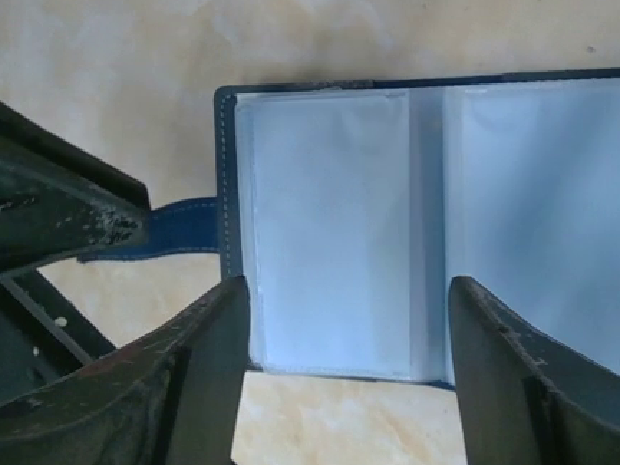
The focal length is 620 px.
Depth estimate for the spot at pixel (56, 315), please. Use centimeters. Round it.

It's 32 centimeters away.

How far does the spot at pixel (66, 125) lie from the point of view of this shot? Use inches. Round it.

That's 12 inches.

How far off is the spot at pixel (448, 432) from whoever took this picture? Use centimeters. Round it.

Roughly 21 centimeters from the viewpoint.

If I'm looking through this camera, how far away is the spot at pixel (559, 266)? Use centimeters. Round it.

Depth: 17 centimeters.

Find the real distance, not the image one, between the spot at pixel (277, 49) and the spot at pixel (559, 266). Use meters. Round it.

Approximately 0.13 meters.

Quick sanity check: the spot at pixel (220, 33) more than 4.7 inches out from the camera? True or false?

true

